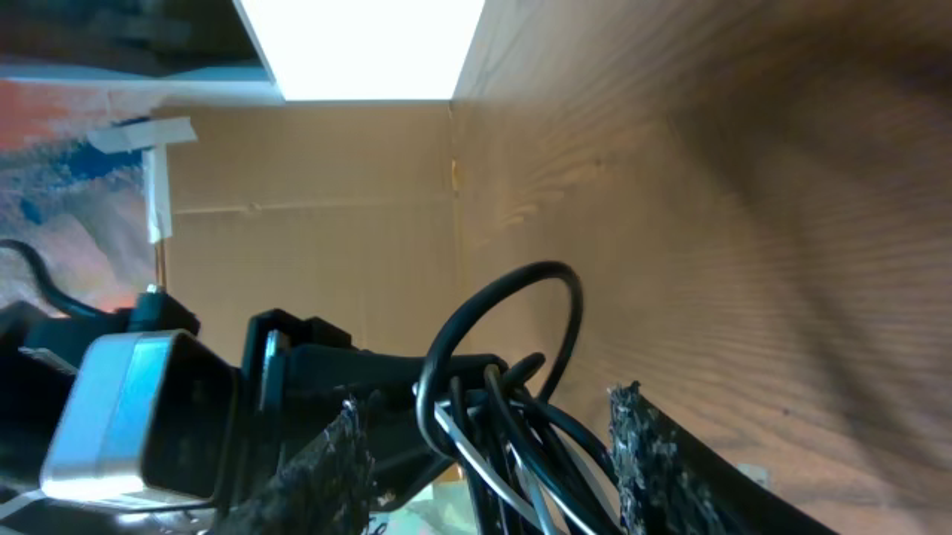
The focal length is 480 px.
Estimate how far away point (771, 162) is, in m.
0.225
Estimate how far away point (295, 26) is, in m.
0.762
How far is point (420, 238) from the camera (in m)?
1.023
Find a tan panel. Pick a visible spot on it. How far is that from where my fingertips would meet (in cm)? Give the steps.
Where the fingertips would meet: pixel (470, 442), depth ≈ 9.5 cm
Tan panel: pixel (314, 195), depth ≈ 98.7 cm
Forward = object depth − fingertip depth = 98.7 − 9.5 = 89.2 cm
Right of the fingertips ≈ -32.1 cm
Down from the fingertips ≈ -17.8 cm
Straight-line distance = √(forward² + right² + down²) = √(89.2² + (-32.1)² + (-17.8)²) = 96.5 cm
